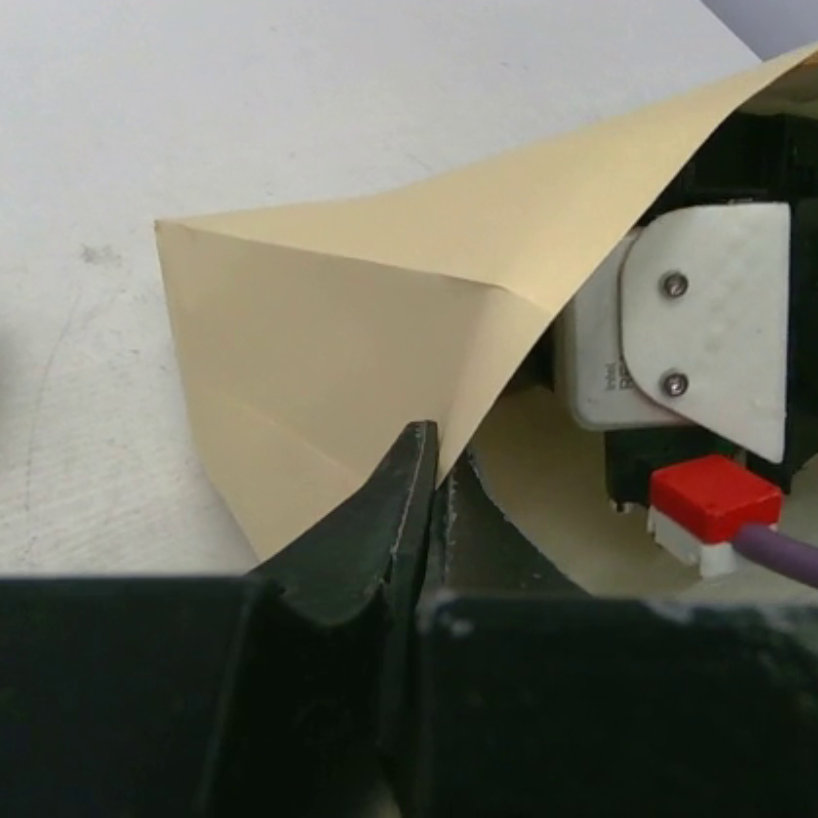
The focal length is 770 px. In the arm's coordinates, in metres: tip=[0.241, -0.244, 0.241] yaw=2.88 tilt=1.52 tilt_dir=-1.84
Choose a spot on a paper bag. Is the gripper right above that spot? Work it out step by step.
Paper bag: at (332, 325)
Spot straight below the gripper: (310, 701)
Error right in the picture ≈ -0.023 m, ignoring height (the point only appears right of the landing spot because of the viewpoint)
Error up in the picture ≈ 0.054 m
Picture right, in the arm's axes = (cos(yaw), sin(yaw)) = (cos(2.88), sin(2.88)) = (-0.966, 0.259)
Picture up, in the arm's axes = (-sin(yaw), cos(yaw)) = (-0.259, -0.966)
Move = error right × picture right + error up × picture up = -0.023 × (-0.966, 0.259) + 0.054 × (-0.259, -0.966) = (0.008, -0.058) m
New position = tip + move = (0.241, -0.244) + (0.008, -0.058) = (0.249, -0.302) m
Length of the move = √(0.008² + (-0.058)²) = 0.059 m
Lined up (within 0.02 m)? 0.059 ≥ 0.02, so no
